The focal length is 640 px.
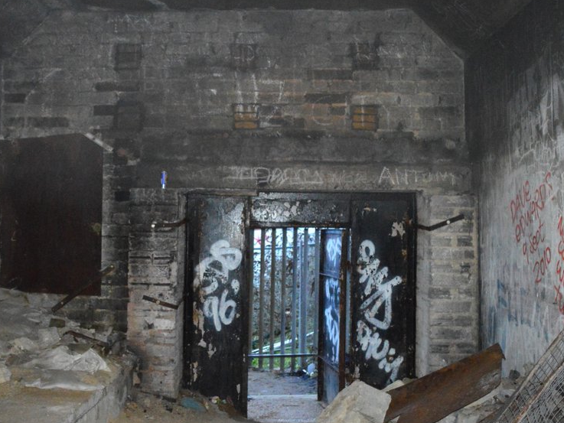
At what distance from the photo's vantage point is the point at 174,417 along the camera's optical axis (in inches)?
233

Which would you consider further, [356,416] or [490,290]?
[490,290]

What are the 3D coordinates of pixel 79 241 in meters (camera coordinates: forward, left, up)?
(6.33, 2.04, -0.30)

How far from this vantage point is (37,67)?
20.7ft

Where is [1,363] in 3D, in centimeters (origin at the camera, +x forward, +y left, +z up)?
(500, 226, -123)

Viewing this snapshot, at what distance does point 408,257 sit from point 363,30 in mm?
2362

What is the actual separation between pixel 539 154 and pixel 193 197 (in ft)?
10.7

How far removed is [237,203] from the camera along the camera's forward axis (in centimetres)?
658

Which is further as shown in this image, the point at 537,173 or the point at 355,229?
the point at 355,229

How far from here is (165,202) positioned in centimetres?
627

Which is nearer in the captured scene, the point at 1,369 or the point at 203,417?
the point at 1,369

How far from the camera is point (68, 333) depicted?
19.7 ft

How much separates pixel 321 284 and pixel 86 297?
3.03 metres

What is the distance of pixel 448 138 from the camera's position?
6.48 metres

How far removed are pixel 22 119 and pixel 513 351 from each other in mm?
5031

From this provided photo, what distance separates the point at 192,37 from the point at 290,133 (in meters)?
1.40

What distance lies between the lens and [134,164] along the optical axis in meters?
6.29

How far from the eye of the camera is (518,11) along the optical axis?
5.14 metres

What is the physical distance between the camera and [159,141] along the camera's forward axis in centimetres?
629

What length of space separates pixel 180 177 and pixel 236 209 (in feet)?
2.29

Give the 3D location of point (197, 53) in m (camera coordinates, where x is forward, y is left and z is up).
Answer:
(6.37, 0.85, 1.60)
